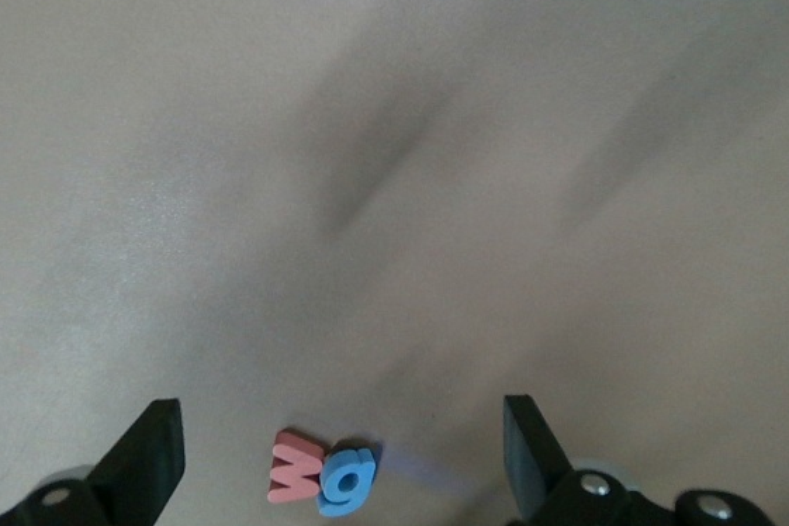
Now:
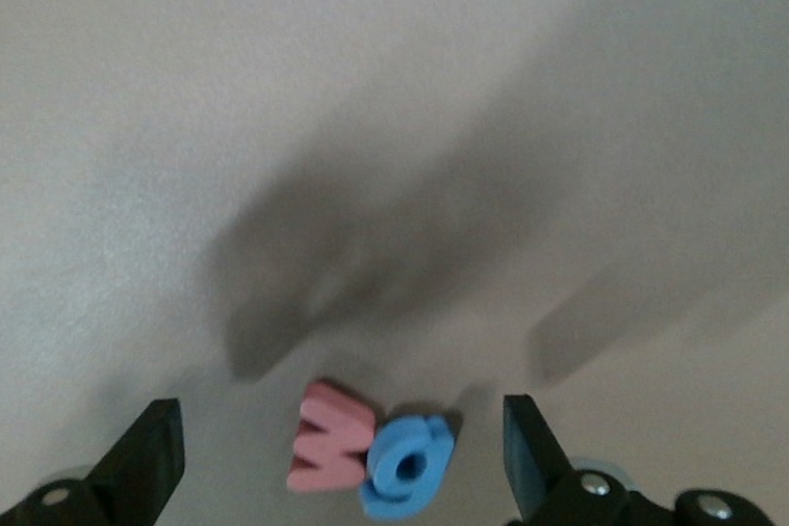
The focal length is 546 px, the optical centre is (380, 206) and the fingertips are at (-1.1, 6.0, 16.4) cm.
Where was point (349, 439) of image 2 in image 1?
[307, 467]
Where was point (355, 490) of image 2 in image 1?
[313, 499]
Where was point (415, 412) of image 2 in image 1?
[350, 447]
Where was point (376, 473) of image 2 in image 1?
[325, 487]
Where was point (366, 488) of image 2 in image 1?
[320, 497]
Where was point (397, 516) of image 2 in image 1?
[341, 513]
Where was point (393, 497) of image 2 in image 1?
[338, 501]
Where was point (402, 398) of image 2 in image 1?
[342, 437]
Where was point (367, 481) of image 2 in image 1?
[320, 493]
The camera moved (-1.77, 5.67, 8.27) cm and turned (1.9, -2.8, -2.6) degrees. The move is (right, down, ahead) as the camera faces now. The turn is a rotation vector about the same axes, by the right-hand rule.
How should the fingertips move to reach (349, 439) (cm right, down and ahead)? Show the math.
Match in image 1: (307, 467)
Lens distortion: small
Corrected for the turn = (307, 467) rotated by (-1.9, 2.8, 2.6) degrees = (321, 485)
Shift in y = 485 - 439 = 46 px
Pixels from centre = 485 - 206 = 279 px
Depth = (focal length * move down - pixels from centre * move ahead) / shift = (546 * 5.67 - 279 * 8.27) / 46 = (3095.82 - 2307.33) / 46 = 788.49 / 46 = 17.1 cm
Right of the camera = (x - centre x) * depth / focal length = (349 - 380) * 17.1 / 546 = -1.0 cm
Down from the camera = (y - centre y) * depth / focal length = (439 - 206) * 17.1 / 546 = 7.3 cm
Offset = (right, down, depth) - fingertips = (-1.0, 7.3, 17.1) - (-1.1, 6.0, 16.4) = (0.1, 1.3, 0.7) cm
Between the fingers? maybe
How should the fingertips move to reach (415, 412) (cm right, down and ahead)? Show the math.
Match in image 1: (350, 447)
Lens distortion: small
Corrected for the turn = (350, 447) rotated by (-1.9, 2.8, 2.6) degrees = (365, 467)
Shift in y = 467 - 412 = 55 px
Pixels from centre = 467 - 206 = 261 px
Depth = (focal length * move down - pixels from centre * move ahead) / shift = (546 * 5.67 - 261 * 8.27) / 55 = (3095.82 - 2158.47) / 55 = 937.35 / 55 = 17.0 cm
Right of the camera = (x - centre x) * depth / focal length = (415 - 380) * 17.0 / 546 = 1.1 cm
Down from the camera = (y - centre y) * depth / focal length = (412 - 206) * 17.0 / 546 = 6.4 cm
Offset = (right, down, depth) - fingertips = (1.1, 6.4, 17.0) - (-1.1, 6.0, 16.4) = (2.2, 0.4, 0.6) cm
Between the fingers? maybe
